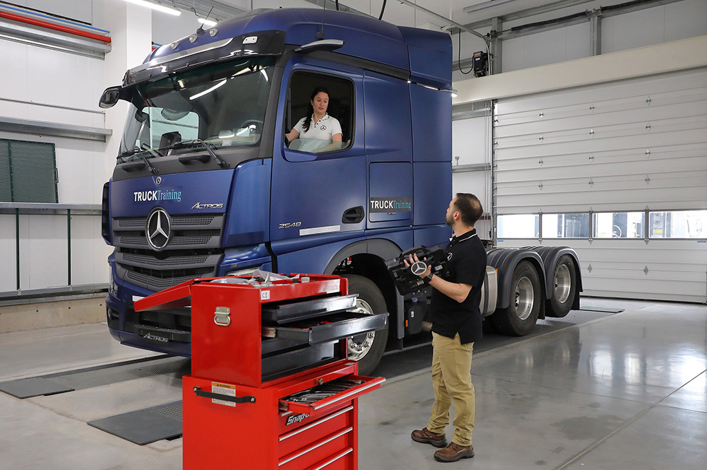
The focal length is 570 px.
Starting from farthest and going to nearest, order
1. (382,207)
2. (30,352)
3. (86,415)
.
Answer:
(30,352) > (382,207) > (86,415)

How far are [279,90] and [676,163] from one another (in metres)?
9.78

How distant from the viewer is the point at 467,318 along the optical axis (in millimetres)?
3490

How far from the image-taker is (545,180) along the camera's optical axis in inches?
521

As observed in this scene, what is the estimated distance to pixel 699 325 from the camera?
28.1 ft

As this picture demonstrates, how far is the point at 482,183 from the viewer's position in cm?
1479

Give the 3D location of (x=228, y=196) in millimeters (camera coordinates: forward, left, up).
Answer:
(4305, 949, 292)

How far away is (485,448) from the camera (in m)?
3.65

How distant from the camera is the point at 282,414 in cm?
232

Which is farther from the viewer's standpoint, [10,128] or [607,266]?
[607,266]

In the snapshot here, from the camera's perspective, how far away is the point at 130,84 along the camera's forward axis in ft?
17.4

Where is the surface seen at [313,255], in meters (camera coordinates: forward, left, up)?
(4.72, 0.33, -0.17)

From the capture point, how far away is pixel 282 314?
7.77ft

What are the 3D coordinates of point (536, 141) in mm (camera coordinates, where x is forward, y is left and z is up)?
(13406, -4331, 2219)

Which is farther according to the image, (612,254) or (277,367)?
(612,254)

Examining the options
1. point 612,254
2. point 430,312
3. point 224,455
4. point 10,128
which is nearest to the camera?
point 224,455

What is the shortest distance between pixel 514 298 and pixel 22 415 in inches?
223

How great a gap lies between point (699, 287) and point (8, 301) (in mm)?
11916

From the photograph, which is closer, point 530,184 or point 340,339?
point 340,339

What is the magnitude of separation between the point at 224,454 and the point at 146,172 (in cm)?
309

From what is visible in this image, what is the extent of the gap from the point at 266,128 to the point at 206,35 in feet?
3.79

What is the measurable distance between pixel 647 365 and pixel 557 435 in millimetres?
2659

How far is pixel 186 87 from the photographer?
4965 mm
